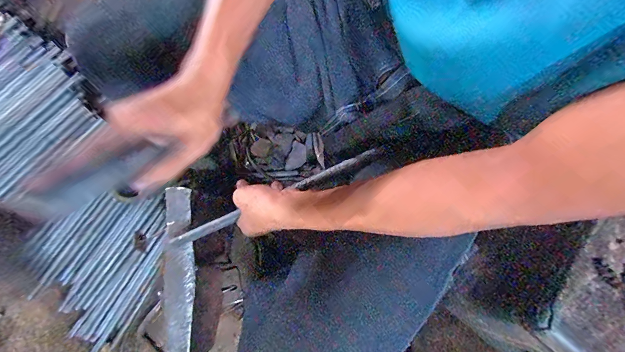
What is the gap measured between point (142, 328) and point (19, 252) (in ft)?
1.13

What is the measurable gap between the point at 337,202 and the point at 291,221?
0.06 meters

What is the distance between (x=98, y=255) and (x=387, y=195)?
0.78 metres

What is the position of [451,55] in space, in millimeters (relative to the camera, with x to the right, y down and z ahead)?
(122, -105, 283)

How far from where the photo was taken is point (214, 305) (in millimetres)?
606

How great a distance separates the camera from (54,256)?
77.6 cm

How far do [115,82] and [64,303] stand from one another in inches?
22.03

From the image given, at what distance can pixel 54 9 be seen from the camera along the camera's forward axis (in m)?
0.95

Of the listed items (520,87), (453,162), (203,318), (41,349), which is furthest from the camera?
(41,349)

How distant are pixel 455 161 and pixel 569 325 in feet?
1.14

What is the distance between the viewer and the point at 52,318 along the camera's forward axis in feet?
2.52

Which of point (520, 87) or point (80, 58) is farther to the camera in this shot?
point (80, 58)

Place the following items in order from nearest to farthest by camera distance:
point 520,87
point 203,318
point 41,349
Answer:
point 520,87
point 203,318
point 41,349

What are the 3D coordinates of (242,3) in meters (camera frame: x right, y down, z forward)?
(-0.066, -0.162, 0.304)

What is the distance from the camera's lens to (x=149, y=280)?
786 millimetres

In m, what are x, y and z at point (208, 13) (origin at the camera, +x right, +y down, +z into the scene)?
(-0.097, -0.153, 0.303)

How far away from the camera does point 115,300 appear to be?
78.0 cm

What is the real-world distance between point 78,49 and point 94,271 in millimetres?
569

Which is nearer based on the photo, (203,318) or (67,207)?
(203,318)

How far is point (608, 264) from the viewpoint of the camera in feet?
1.51

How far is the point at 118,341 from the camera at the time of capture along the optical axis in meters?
0.76

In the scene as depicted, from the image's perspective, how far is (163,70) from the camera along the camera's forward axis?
0.91 m

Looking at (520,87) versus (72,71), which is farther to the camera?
(72,71)
